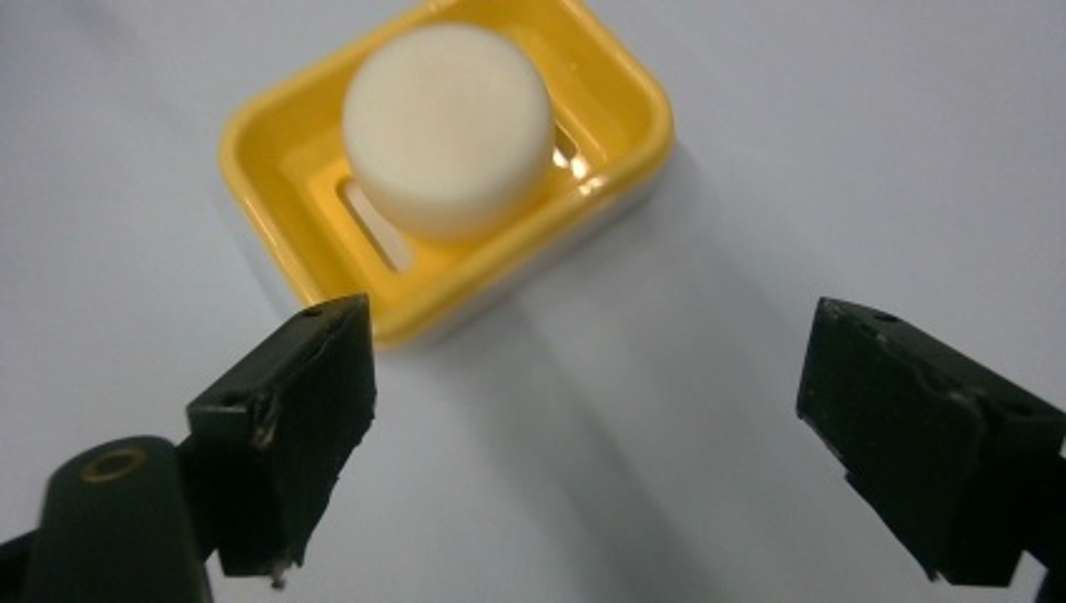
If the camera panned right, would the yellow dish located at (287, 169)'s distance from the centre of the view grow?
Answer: Yes.
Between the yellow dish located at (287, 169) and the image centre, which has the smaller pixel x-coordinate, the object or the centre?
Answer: The object.
